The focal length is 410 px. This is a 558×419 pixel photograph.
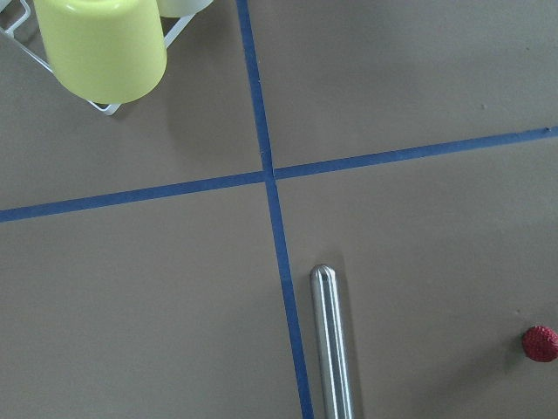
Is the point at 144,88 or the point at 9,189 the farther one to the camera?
the point at 9,189

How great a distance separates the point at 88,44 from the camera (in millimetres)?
224

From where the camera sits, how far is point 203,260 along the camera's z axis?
348 millimetres

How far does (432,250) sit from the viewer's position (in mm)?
364

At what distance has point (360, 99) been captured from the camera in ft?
1.189

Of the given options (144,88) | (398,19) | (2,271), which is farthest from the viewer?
(398,19)

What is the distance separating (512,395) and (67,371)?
0.390 metres

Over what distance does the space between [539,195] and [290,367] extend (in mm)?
275

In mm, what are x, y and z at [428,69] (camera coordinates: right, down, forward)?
(135, -129, 368)

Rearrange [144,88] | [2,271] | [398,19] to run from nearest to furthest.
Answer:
[144,88]
[2,271]
[398,19]

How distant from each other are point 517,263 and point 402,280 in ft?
0.358

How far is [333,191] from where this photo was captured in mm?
359

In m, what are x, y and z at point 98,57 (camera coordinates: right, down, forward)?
(-0.104, -0.089, 0.232)

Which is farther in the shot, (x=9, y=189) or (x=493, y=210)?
(x=493, y=210)

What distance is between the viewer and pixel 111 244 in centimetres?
34.3

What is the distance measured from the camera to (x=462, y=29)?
1.218 feet

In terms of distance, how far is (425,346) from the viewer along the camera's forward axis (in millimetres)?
361

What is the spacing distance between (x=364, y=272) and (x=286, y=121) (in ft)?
0.492

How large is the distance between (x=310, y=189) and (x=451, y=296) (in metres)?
0.158

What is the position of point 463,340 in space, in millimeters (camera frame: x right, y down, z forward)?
(165, 116, 364)

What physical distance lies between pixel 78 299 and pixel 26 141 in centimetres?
14.0

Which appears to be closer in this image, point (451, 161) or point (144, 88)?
point (144, 88)

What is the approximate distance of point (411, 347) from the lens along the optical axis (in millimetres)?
360
